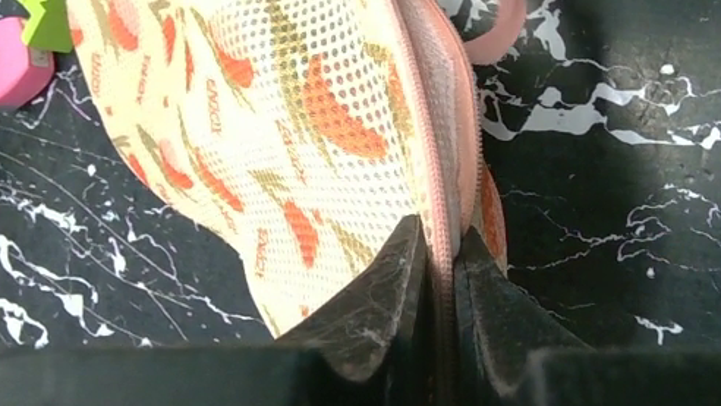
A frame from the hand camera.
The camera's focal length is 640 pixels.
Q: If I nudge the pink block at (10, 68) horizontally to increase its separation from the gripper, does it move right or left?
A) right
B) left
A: B
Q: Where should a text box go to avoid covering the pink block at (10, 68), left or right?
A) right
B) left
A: A
